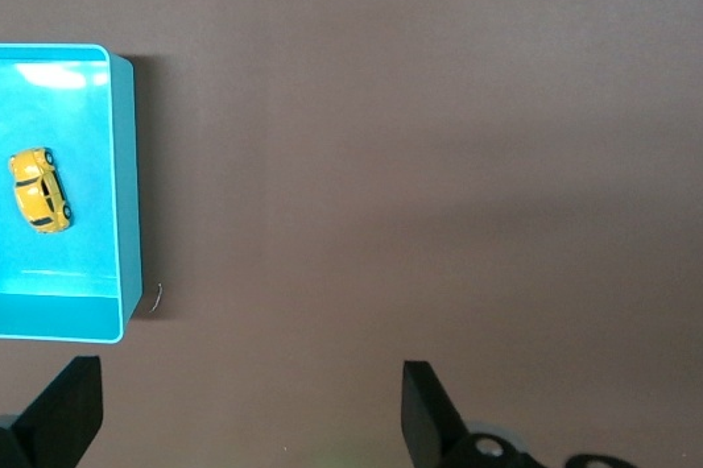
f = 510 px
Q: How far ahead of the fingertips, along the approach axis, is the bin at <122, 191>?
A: 39.3 cm
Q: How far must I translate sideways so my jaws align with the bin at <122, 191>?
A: 16.7 cm left
